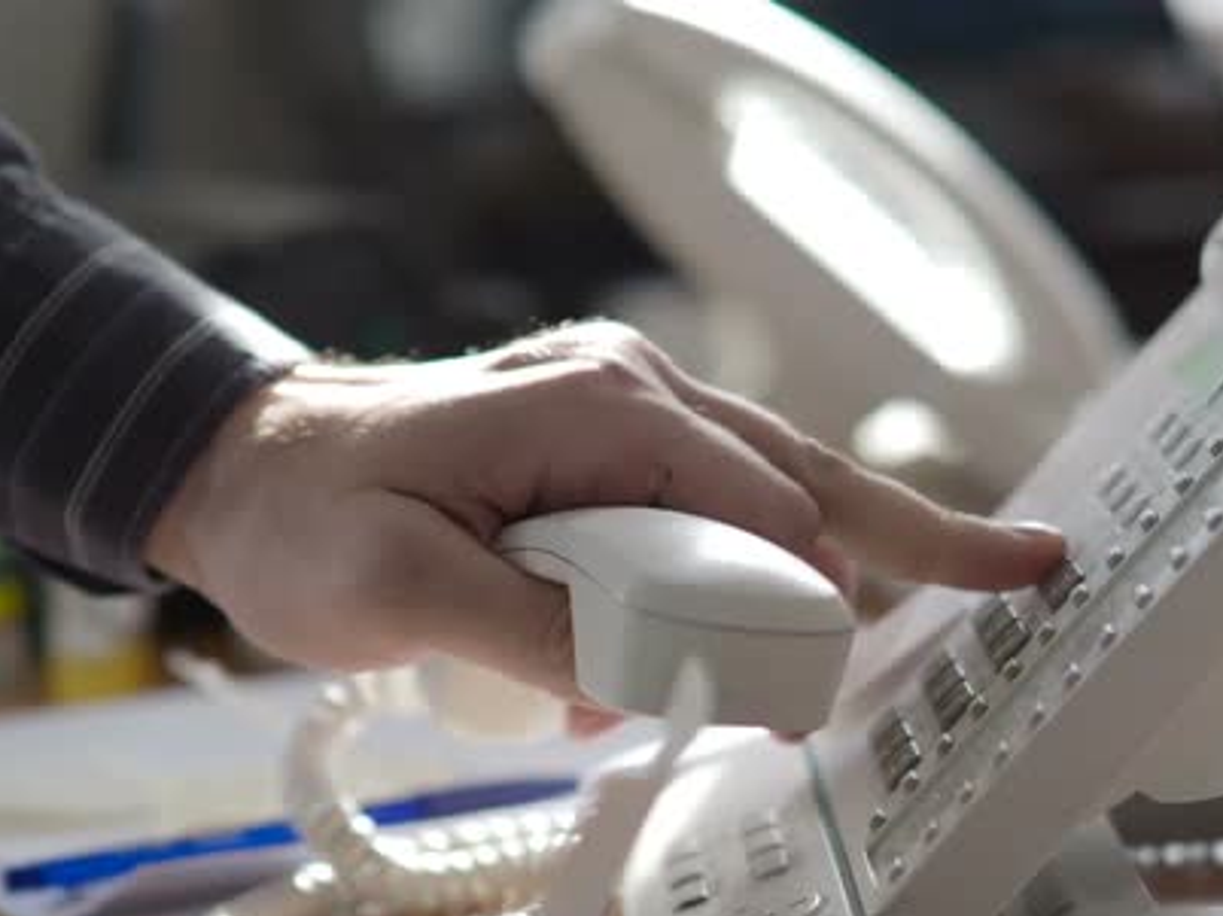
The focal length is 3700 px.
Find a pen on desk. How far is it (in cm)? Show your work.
Pixel: (275, 835)
Edges: (7, 884), (573, 780)
Size in pixels = √((573 - 7)² + (884 - 780)²) = 575 px
True size ≈ 13.0 cm
Distance from the camera = focal length · true size / size in pixels = 3700 · 13.0 / 575 = 83.7 cm
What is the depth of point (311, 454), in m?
0.73
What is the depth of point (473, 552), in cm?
70.5
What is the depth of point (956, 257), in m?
1.16
